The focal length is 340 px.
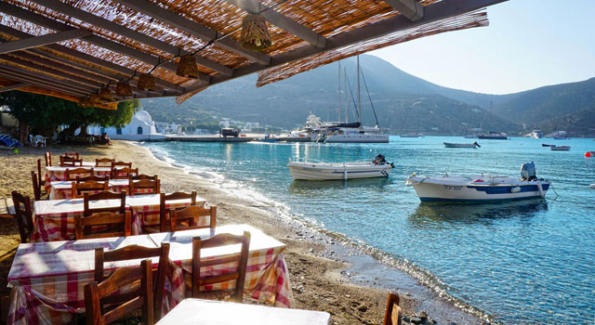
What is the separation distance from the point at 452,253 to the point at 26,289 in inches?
355

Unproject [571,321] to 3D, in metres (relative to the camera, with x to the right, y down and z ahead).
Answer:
(4.70, 2.74, 5.84)

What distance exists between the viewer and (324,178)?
22.2 meters

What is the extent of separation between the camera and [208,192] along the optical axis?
15148 mm

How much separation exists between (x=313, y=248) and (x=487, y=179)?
508 inches

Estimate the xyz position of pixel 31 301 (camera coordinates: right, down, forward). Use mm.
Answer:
(-1827, 953, 2330)

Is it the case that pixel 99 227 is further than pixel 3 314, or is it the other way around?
pixel 99 227

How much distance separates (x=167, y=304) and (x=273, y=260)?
983mm

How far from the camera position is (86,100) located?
9.19m

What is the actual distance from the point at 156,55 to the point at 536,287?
8561 mm

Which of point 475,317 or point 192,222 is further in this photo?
point 475,317

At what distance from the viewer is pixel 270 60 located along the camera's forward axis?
14.9ft

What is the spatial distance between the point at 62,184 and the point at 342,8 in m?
5.79

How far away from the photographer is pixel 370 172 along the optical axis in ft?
77.7

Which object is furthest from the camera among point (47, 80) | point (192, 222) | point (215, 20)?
point (47, 80)

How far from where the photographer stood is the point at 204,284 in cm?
277

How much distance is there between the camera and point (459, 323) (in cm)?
534

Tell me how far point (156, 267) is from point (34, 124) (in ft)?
106

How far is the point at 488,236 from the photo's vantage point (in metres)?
11.1

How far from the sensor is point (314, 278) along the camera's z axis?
6.19m

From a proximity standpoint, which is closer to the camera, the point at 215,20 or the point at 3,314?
the point at 3,314

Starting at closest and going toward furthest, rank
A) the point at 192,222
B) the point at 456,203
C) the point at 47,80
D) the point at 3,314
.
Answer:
the point at 3,314 → the point at 192,222 → the point at 47,80 → the point at 456,203

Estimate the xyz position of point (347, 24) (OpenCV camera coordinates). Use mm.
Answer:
(494, -1372, 3377)
